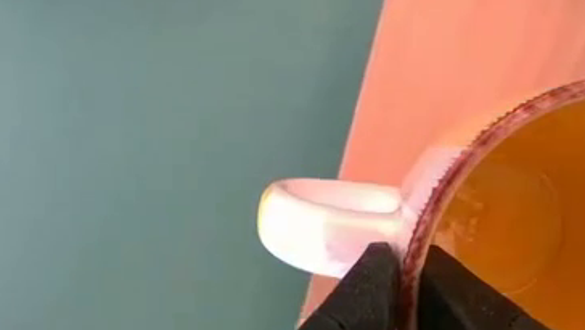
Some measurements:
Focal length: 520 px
Is point (x=129, y=197) further back in the scene than point (x=515, y=33)?
Answer: Yes.
Camera distance of point (x=547, y=250), in centimeters? No need to be exact.
Answer: It's roughly 15 cm from the lens.
What's the range from the camera to point (x=153, y=218), in centimeters? No need to be exact.
Answer: 37 cm from the camera.
Next, the distance between point (x=129, y=197) and point (x=328, y=15). (Unit: centimeters) No need to be exact.
Answer: approx 18 cm
In the actual world, point (x=547, y=250) is how far from point (x=515, y=33), in centimeters? No need to be exact.
Answer: Around 10 cm, point to point.
What's the camera depth reading for point (x=130, y=232), in centimeters? No need to be exact.
Answer: About 37 cm from the camera.
Tell me how far into the scene point (x=61, y=87) sits, measured from the camera. (Unit: centimeters) No need to be exact.
Answer: Its depth is about 37 cm.
